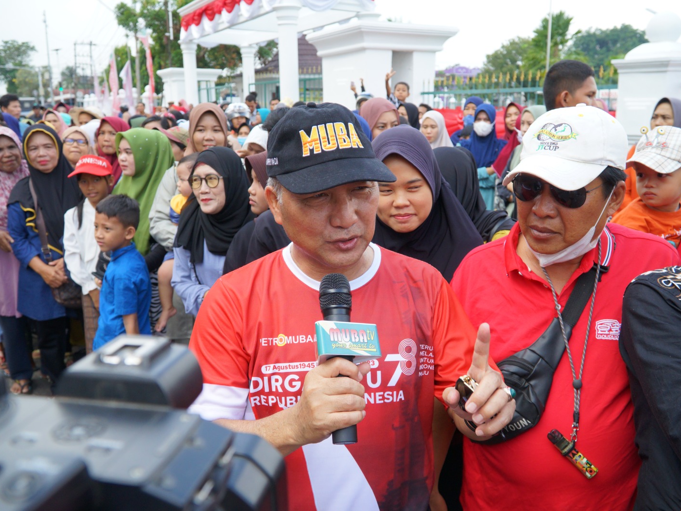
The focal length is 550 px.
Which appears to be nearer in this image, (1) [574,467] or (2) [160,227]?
(1) [574,467]

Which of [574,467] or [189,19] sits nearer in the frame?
[574,467]

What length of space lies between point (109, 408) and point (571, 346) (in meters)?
1.58

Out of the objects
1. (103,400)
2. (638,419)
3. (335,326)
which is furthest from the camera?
(638,419)

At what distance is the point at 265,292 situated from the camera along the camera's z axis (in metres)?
1.64

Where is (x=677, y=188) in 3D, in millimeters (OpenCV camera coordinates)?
(1889, -377, 3036)

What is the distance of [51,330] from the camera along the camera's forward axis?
503 cm

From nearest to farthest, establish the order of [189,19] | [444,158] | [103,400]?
[103,400] → [444,158] → [189,19]

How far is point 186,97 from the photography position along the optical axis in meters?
22.5

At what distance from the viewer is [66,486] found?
1.62 ft

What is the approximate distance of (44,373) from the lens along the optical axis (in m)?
5.23

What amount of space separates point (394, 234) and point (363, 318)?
43.2 inches

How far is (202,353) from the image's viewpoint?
1.57 meters

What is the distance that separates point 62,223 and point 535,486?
14.8ft

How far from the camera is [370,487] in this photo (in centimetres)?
157

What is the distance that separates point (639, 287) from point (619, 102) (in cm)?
736

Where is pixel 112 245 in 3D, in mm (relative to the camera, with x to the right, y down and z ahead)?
(-1689, -77, 4131)

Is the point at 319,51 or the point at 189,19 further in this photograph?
the point at 189,19

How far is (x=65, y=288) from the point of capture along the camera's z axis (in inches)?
189

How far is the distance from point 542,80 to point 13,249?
10.6m

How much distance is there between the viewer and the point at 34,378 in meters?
5.51

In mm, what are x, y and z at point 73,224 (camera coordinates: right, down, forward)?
(-2239, -259, 4669)

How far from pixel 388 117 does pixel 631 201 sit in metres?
2.58
